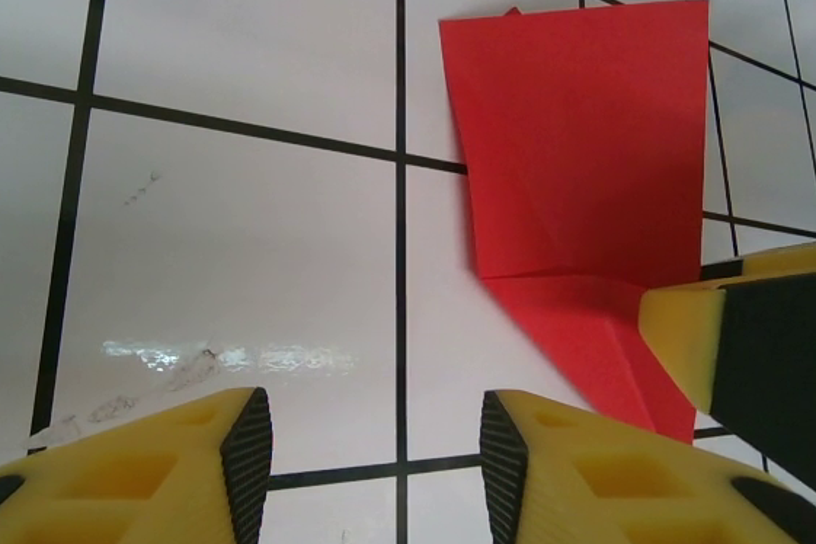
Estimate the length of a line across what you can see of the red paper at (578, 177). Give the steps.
Real span ≈ 14.7 cm
Opposite edges: (573, 10), (586, 397)
Span in the image = √((586 − 573)² + (397 − 10)²) = 387 px
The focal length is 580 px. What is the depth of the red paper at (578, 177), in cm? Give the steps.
Depth = focal length × real span ÷ span in the image = 580 × 14.7 ÷ 387 = 22.0 cm
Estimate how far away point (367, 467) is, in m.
0.171
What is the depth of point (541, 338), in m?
0.211
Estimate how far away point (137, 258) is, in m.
0.151
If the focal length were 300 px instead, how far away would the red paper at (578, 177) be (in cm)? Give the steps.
Depth = focal length × real span ÷ span in the image = 300 × 14.7 ÷ 387 = 11.4 cm
